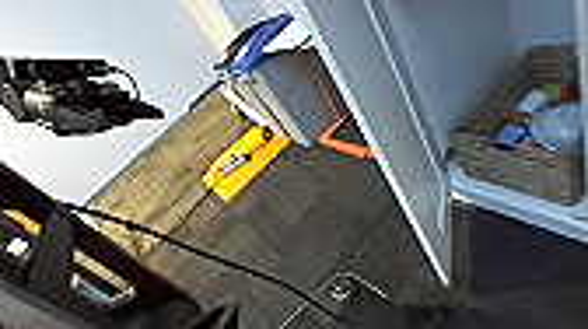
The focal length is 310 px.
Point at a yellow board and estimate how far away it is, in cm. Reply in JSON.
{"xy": [253, 145], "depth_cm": 220.2}
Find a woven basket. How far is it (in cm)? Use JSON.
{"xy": [537, 173], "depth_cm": 82.0}
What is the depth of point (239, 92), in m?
2.026
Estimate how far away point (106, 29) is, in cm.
185.4
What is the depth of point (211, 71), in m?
2.200
